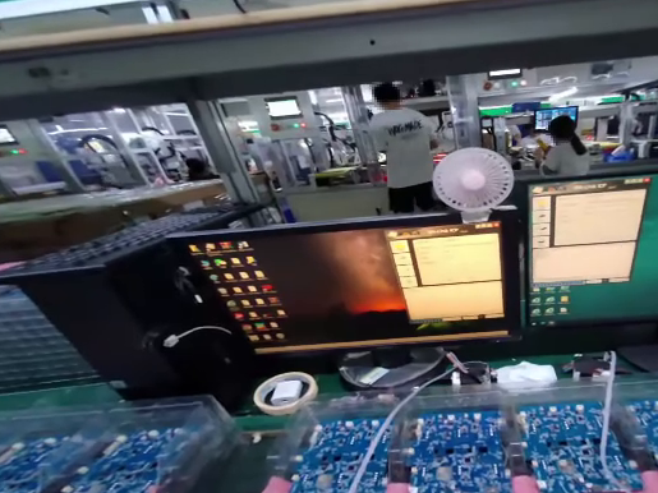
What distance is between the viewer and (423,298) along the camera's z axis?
584 mm

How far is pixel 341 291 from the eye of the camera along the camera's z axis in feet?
2.00

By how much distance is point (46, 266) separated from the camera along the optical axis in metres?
0.58

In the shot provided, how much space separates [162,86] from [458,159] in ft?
2.00

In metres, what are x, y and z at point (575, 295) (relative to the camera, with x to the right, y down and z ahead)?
(0.356, 0.092, 0.519)

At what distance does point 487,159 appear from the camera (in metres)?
0.46

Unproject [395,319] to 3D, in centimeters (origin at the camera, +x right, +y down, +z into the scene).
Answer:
(10.0, 15.1, 62.2)

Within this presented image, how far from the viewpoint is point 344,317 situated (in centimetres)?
64.2

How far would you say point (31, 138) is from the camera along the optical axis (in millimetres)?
4635

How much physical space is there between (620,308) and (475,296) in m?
0.23

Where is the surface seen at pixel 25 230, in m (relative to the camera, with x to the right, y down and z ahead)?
(-0.717, -0.033, 1.307)

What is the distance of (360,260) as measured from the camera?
568 millimetres

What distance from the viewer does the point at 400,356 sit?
27.44 inches

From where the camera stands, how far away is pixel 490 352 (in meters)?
0.73
